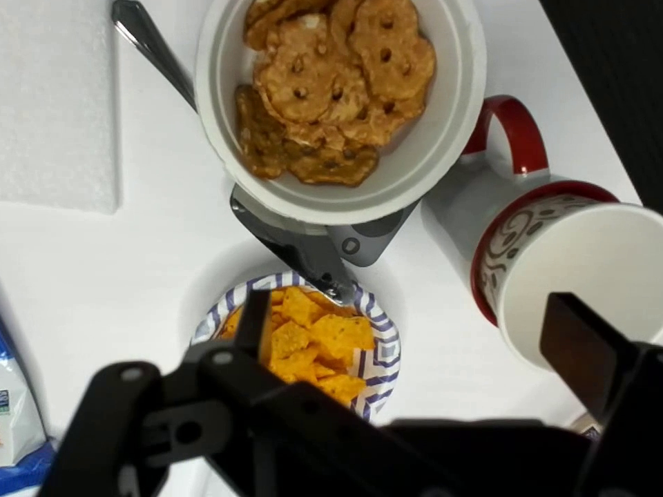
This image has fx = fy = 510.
Q: Tell me how far into the scene pixel (151, 111) sits, measured from the camera. (in cm) Tell me briefly.
A: Pixel (151, 111) has a depth from the camera of 30.8 cm.
Q: Give me the depth of the coffee cup located at (606, 263). (in cm) Answer in a sentence.
A: Judging by eye, the coffee cup located at (606, 263) is 23.7 cm from the camera.
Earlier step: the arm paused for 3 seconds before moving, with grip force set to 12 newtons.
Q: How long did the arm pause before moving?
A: The arm paused for 3 seconds.
Q: Find the depth of pixel (550, 117). (in cm) Tell me briefly.
A: The scene depth at pixel (550, 117) is 34.9 cm.
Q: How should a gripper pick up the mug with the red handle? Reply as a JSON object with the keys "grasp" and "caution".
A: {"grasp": "close the jaws around the handle", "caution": "keep it level and avoid bumping its neighbours"}
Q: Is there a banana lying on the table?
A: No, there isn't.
Q: How far from the camera would you say the brown-snack bowl located at (457, 83) is? (in cm) Answer in a sentence.
A: In camera coordinates, the brown-snack bowl located at (457, 83) has a depth of 28.6 cm.
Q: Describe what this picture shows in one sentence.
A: A robot gripper is above a white table with a bowl of pretzel crisps, a patterned bowl of orange chips, a red-handled mug, a white cup and some dark utensils.
